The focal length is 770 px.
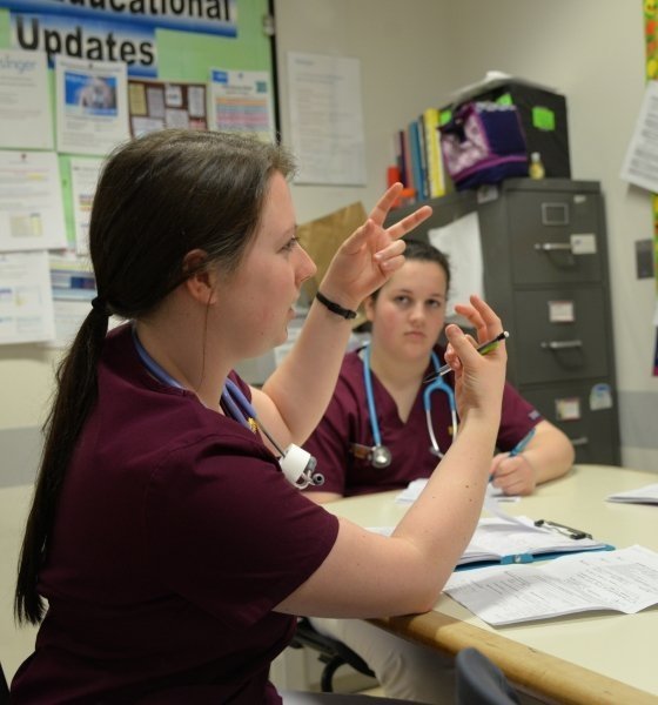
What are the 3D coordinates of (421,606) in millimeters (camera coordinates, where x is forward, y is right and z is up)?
(961, 115, -317)

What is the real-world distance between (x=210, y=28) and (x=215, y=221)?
226cm

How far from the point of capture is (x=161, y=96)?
280 cm

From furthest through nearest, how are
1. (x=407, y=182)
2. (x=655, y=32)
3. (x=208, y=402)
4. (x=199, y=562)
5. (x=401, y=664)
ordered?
(x=407, y=182) > (x=655, y=32) > (x=401, y=664) > (x=208, y=402) > (x=199, y=562)

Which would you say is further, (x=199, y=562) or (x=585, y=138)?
(x=585, y=138)

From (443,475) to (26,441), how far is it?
75.0 inches

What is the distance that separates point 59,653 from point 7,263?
1896mm

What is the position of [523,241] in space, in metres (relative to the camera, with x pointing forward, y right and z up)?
(2.59, 0.65, 0.37)

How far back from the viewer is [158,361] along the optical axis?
0.96 meters

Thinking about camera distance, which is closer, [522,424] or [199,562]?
[199,562]

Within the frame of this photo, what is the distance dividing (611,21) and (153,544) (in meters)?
2.56

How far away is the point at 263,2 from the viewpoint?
297 cm

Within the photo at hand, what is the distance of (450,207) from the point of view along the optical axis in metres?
2.79

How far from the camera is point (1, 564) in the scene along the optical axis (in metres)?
2.48

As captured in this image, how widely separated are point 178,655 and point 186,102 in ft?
7.79

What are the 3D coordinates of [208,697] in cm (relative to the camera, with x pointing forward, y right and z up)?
(87, -14, -39)

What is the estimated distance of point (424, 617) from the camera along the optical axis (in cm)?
97

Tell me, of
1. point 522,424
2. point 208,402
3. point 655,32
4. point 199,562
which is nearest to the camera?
point 199,562

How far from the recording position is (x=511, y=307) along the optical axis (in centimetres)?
256

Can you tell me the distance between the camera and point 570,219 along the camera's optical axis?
105 inches

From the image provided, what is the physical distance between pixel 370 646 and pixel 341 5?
259 cm

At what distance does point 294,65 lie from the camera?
3.03 m

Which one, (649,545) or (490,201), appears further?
(490,201)
